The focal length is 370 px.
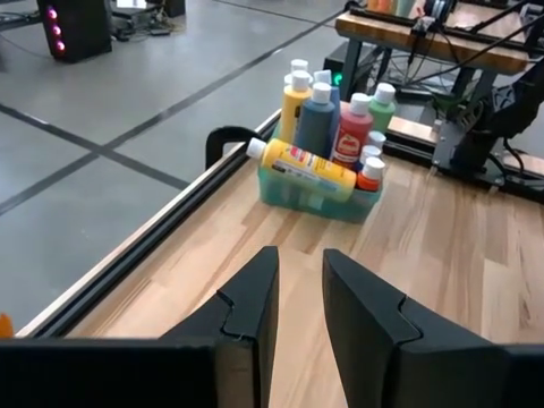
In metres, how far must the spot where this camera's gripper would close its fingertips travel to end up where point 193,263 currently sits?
0.385

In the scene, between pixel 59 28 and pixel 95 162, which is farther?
pixel 59 28

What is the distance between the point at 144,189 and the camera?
1922 mm

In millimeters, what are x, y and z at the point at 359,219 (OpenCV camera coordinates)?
(133, 23, 559)

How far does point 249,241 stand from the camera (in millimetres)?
513

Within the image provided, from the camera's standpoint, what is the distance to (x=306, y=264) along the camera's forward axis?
493 millimetres

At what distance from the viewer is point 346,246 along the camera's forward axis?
1.729ft

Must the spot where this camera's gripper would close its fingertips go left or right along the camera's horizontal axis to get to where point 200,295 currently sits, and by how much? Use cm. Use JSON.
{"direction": "left", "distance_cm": 9.5}

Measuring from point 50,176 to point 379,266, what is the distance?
1.962 m

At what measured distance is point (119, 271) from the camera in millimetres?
437

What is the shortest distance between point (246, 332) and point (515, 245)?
63.2 cm

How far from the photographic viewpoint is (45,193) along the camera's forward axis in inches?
71.81

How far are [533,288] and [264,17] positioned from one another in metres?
5.039

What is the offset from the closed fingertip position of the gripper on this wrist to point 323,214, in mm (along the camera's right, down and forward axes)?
(70, -3, 459)

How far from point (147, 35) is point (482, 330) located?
418.4 cm

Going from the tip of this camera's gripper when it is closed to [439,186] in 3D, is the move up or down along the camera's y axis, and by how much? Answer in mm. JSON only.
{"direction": "up", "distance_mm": 52}

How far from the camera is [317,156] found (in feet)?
1.937

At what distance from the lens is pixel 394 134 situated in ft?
2.528

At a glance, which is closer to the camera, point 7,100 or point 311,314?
point 311,314

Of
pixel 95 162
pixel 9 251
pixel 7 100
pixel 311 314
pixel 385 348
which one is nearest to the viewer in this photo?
pixel 385 348

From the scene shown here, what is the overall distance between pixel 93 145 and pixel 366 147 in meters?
2.058

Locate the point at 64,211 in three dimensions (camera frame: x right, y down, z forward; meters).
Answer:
(-0.993, 0.035, 1.736)

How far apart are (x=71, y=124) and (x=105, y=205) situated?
90.7 cm

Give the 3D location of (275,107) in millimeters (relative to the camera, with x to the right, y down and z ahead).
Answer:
(31, -742, 2825)

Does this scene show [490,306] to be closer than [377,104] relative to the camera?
Yes

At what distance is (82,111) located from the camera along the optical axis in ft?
8.224

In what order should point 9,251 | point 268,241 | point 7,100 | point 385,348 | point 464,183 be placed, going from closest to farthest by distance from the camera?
point 385,348 → point 268,241 → point 464,183 → point 9,251 → point 7,100
